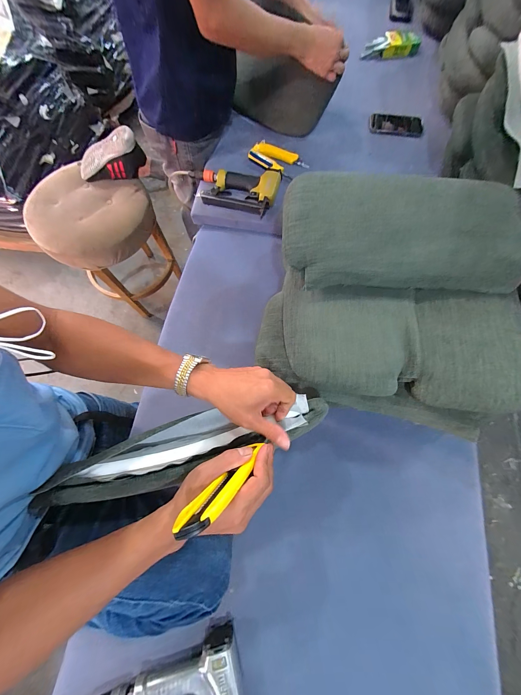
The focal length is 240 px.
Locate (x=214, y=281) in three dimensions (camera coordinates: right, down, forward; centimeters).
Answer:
(-12.4, -17.8, 66.0)

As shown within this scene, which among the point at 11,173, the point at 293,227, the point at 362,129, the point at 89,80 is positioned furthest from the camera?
the point at 89,80

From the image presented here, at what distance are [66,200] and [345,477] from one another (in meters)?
1.328

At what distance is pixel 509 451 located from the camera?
1215mm

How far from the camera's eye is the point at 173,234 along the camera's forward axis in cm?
160.3

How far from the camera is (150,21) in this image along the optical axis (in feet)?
1.644

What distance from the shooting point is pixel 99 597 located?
0.819ft

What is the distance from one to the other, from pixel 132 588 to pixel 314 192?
680 mm

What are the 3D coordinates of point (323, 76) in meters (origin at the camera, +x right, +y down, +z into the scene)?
(0.157, -0.670, 0.604)

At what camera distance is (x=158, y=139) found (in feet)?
2.213

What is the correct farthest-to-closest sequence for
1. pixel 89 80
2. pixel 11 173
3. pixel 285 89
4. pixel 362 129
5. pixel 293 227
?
pixel 89 80, pixel 11 173, pixel 362 129, pixel 285 89, pixel 293 227

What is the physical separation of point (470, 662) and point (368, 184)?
864 mm

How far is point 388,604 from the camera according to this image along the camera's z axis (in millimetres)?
445

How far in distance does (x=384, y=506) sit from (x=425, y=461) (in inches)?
5.08

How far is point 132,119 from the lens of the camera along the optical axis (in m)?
1.732

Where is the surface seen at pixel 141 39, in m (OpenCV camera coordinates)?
(-0.262, -0.679, 0.539)

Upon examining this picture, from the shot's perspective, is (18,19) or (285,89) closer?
(285,89)

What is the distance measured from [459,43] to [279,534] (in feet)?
4.636

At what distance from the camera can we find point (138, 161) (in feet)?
2.968

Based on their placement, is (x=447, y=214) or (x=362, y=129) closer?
(x=447, y=214)

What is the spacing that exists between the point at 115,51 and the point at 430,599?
312.4 centimetres

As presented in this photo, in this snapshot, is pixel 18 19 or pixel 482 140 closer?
pixel 482 140

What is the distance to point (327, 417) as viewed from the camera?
21.63 inches
